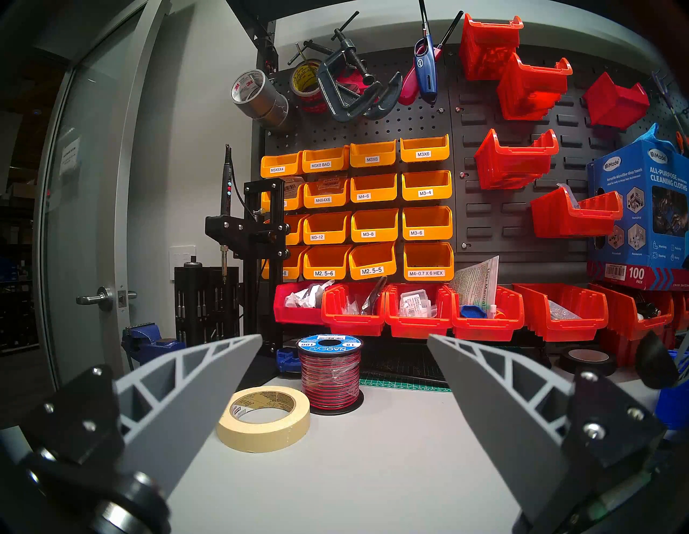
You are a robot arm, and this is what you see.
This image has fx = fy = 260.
- What's the camera depth reading for the spot at pixel column 155, row 364?
- Estimated at 7.2 cm.
- For this image, determine the depth of the spot at pixel column 460, row 24.
- It's roughly 62.0 cm from the lens.
- camera to the spot at pixel column 232, row 173 distance pls
- Around 43.1 cm.
- Who's closer to the camera, the spot at pixel column 341, row 177 or the spot at pixel column 173, row 278?
- It looks like the spot at pixel column 341, row 177 is nearer.
- Is the spot at pixel column 355, row 122 farther from the camera than the spot at pixel column 122, row 260? Write 1 for yes and 0 for no.
- 0
